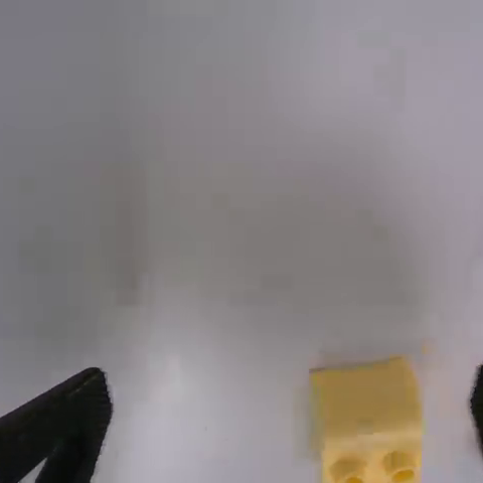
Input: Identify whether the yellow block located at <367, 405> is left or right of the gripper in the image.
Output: right
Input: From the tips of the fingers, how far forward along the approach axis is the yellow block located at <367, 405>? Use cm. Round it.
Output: 2 centimetres
